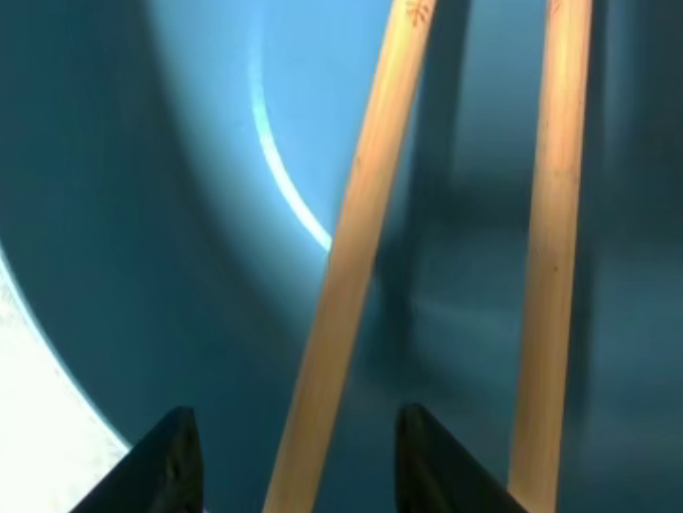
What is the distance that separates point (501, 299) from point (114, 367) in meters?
0.09

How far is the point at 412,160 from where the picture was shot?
0.14 metres

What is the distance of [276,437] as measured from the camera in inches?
4.80

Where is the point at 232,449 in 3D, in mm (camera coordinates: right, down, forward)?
(-21, 36, 115)

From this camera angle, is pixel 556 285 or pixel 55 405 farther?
pixel 55 405

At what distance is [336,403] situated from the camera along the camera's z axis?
10.1cm

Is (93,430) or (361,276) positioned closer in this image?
(361,276)

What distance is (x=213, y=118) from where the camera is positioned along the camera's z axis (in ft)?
0.43

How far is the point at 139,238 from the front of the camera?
11.7 cm

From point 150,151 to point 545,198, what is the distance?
2.97 inches

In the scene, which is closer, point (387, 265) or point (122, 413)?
point (122, 413)

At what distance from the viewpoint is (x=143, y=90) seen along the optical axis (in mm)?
120

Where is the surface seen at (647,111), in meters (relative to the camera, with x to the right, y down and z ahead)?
(0.066, -0.032, 0.139)

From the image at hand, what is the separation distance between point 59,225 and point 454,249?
0.08 m

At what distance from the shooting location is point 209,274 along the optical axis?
0.422 ft

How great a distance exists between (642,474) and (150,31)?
13.3cm

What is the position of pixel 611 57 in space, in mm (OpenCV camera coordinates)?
(58, -43, 136)

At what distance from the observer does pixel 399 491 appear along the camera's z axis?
0.09 meters

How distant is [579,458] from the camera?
0.13 meters

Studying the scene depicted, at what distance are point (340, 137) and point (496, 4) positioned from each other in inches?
1.70

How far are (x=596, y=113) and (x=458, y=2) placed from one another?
0.127ft
